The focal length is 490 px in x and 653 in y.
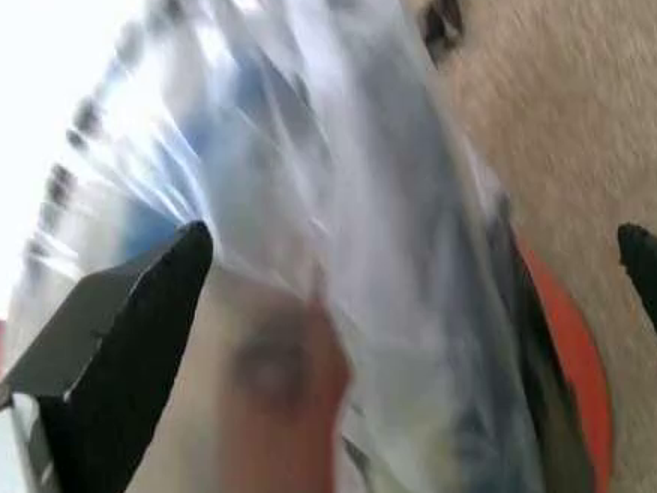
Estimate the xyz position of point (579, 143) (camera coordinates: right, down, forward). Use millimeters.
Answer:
(178, -55, 330)

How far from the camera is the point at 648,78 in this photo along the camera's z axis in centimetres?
30.6

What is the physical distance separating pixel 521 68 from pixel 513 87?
0.49 inches

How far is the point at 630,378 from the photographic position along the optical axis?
0.288 metres

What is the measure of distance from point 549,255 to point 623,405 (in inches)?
3.38

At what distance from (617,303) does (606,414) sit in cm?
5.3

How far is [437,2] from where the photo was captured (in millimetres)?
429

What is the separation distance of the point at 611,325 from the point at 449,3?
245mm

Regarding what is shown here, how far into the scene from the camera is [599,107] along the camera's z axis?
0.325 m

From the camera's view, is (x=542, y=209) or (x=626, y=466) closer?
(x=626, y=466)

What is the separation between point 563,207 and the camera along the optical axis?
1.088 ft

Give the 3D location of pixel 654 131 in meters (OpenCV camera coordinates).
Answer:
(0.213, -0.056, 0.300)

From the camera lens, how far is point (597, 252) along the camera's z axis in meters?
0.312

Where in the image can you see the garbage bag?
(323, 152)

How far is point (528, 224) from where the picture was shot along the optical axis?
34.6cm

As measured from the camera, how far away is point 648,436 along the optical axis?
277 mm
